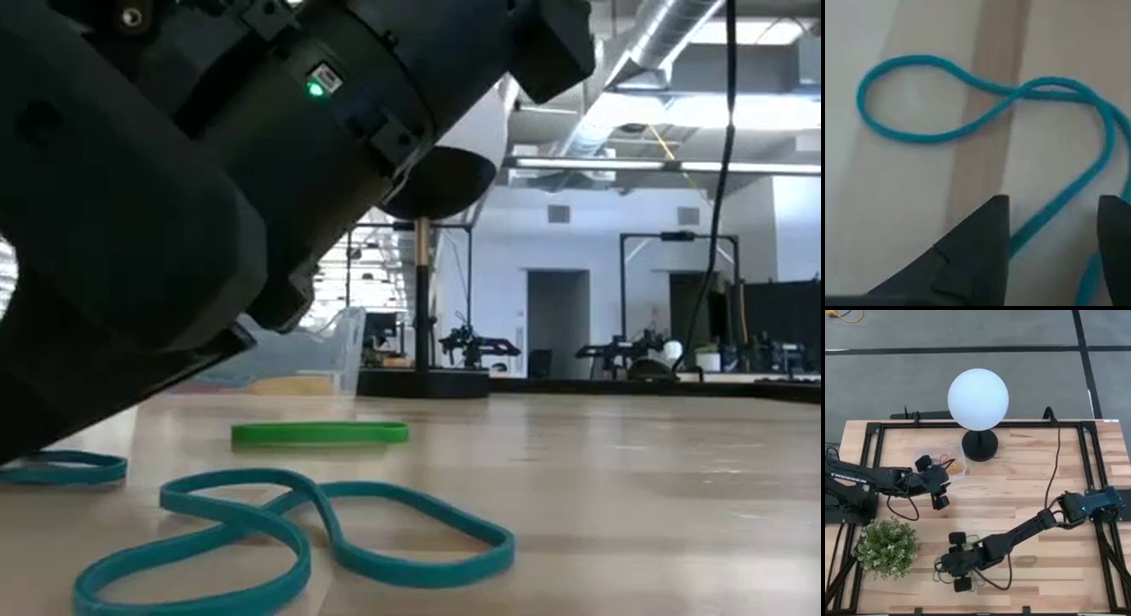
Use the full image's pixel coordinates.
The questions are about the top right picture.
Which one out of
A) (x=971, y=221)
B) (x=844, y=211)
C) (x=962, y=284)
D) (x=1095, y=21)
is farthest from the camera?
(x=1095, y=21)

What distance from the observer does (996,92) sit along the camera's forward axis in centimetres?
12.3

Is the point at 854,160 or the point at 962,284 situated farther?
the point at 854,160

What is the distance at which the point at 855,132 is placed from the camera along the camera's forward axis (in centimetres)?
12.0

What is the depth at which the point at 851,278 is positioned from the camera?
106 mm

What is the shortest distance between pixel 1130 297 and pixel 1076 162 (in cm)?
4.2

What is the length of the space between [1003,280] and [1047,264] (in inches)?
0.70

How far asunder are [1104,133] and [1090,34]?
0.114 feet

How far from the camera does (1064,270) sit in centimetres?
10.6

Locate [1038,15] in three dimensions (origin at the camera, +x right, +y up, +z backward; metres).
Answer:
(0.020, 0.044, -0.133)

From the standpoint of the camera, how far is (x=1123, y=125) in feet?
0.388

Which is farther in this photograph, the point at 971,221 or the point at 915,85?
the point at 915,85

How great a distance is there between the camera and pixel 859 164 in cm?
11.7

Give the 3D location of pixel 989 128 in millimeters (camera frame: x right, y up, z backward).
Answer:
(4, 7, -120)

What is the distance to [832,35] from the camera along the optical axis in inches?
5.16

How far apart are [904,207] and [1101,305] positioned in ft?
0.183

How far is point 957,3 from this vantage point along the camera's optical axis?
0.135 meters
